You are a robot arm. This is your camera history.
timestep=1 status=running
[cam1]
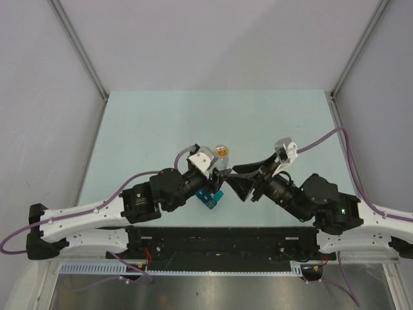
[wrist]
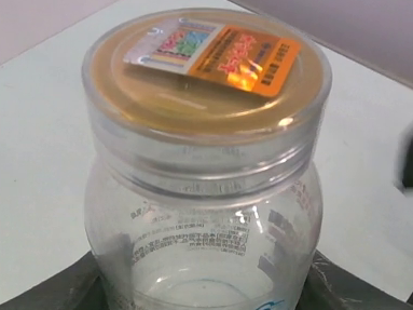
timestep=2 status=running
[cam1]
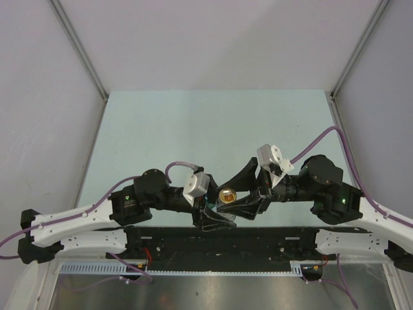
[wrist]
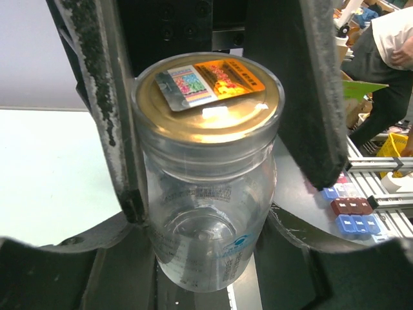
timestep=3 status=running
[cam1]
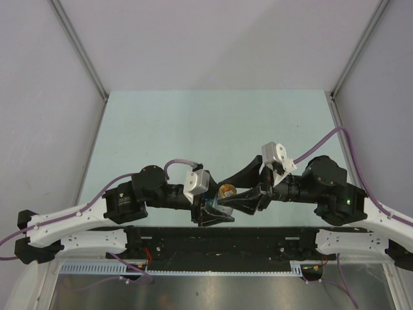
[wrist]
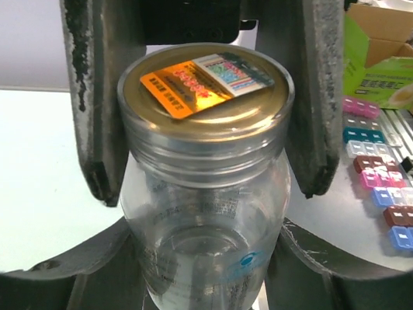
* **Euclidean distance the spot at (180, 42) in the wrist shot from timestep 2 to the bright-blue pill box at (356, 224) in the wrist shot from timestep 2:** 59 centimeters
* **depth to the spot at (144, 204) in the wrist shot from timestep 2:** 7 centimeters
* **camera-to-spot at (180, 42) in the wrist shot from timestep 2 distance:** 12 centimeters
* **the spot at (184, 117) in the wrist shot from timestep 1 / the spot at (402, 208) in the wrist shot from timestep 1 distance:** 53 centimeters
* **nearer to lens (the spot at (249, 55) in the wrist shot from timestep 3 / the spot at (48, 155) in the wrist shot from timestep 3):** the spot at (249, 55) in the wrist shot from timestep 3
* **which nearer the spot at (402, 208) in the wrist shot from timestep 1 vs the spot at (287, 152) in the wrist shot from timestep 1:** the spot at (287, 152) in the wrist shot from timestep 1
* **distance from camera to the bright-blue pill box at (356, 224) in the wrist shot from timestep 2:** 55 centimeters
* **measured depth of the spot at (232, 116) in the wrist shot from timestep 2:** 6 centimeters
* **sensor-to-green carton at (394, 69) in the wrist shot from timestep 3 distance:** 69 centimeters
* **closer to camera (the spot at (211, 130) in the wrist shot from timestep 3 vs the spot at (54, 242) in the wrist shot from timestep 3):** the spot at (211, 130) in the wrist shot from timestep 3
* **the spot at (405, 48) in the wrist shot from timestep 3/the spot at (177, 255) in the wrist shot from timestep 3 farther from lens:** the spot at (405, 48) in the wrist shot from timestep 3
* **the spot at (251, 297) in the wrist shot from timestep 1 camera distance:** 8 centimeters
